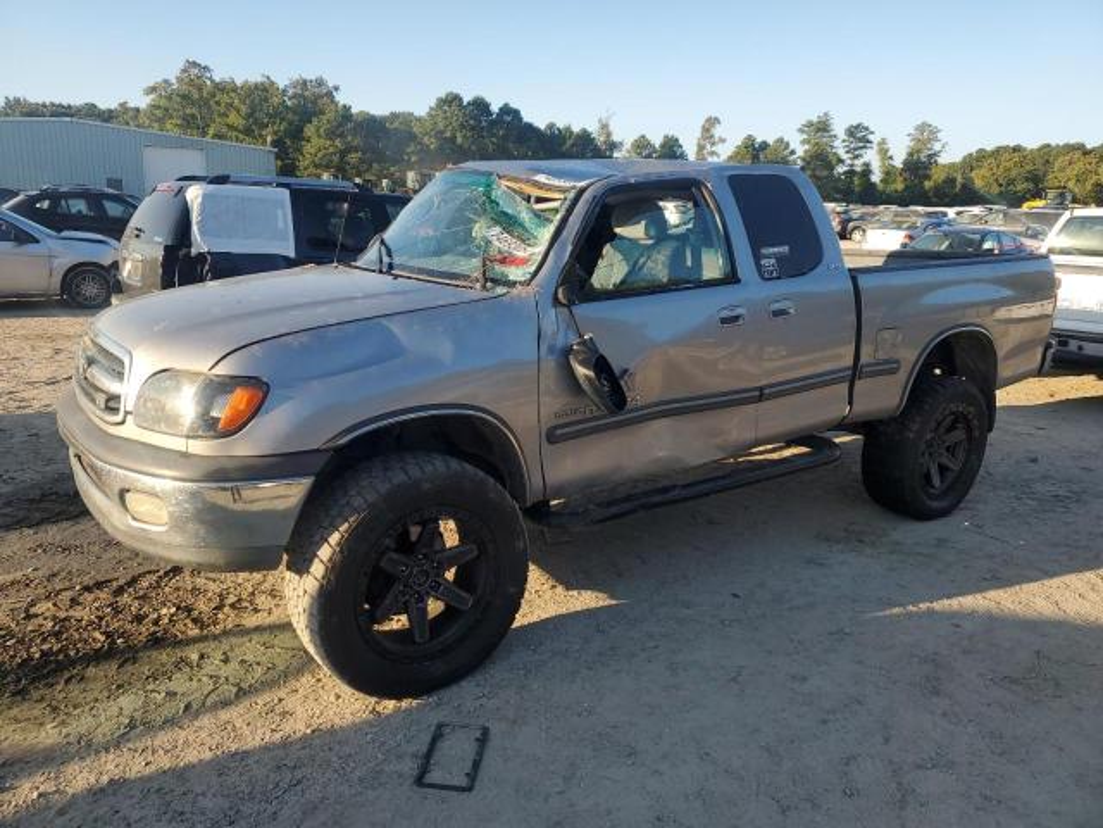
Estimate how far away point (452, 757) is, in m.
2.801
